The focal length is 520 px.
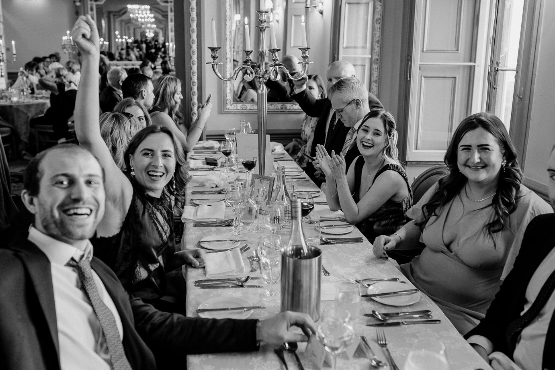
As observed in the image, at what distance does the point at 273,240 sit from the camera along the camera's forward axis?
5.97ft

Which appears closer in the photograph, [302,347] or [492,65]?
[302,347]

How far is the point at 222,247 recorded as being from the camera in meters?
2.05

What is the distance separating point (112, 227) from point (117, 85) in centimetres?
362

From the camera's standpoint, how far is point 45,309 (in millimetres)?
1114

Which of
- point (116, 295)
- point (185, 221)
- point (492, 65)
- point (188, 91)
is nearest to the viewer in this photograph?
point (116, 295)

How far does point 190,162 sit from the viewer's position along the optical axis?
3.78 meters

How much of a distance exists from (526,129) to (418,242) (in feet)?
4.67

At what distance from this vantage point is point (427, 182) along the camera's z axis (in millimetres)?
2724

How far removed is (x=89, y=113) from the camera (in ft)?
5.63

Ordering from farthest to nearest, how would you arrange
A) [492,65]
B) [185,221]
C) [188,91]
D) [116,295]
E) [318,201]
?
[188,91]
[492,65]
[318,201]
[185,221]
[116,295]

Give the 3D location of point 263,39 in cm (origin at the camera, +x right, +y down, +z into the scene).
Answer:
(-7, -75, 268)

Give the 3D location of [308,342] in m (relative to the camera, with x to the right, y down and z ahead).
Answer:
(0.08, 0.39, 1.31)

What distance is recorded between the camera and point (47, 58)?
11.5 m

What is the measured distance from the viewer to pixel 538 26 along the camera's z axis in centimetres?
309

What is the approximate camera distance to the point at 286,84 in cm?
535

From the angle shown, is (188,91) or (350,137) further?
(188,91)

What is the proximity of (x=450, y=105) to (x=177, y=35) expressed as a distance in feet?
8.76

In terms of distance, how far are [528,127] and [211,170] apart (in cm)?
204

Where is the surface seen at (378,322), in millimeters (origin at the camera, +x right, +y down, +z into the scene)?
(281, 382, 1473)

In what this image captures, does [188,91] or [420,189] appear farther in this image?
[188,91]

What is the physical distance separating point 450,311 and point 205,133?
3.64 m

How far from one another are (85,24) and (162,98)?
2689 millimetres
